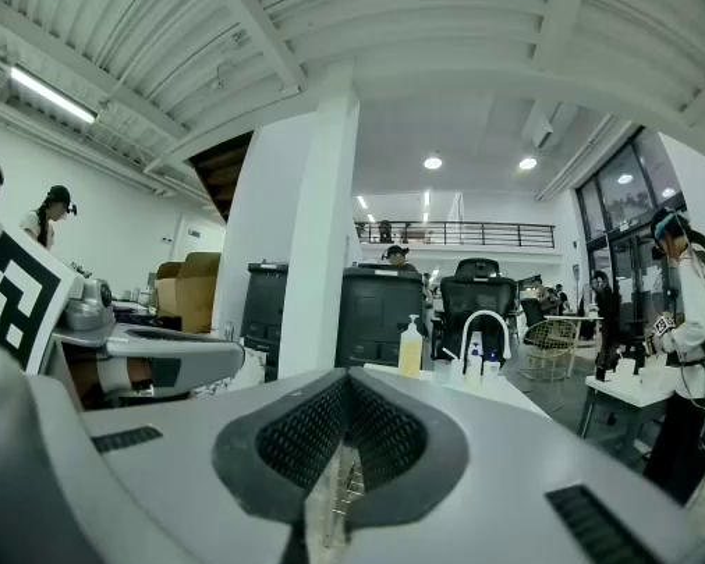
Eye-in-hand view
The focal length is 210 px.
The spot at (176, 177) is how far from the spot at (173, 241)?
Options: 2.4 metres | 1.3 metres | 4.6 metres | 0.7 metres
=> 1.3 metres
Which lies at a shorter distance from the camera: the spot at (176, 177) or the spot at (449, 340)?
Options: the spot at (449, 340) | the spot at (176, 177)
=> the spot at (449, 340)
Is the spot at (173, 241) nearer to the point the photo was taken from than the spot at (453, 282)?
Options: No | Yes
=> No
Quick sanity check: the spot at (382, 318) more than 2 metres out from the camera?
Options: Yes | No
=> No
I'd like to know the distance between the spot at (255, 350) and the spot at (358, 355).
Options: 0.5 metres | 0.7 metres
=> 0.7 metres
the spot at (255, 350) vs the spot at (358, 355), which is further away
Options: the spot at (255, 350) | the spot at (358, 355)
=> the spot at (255, 350)
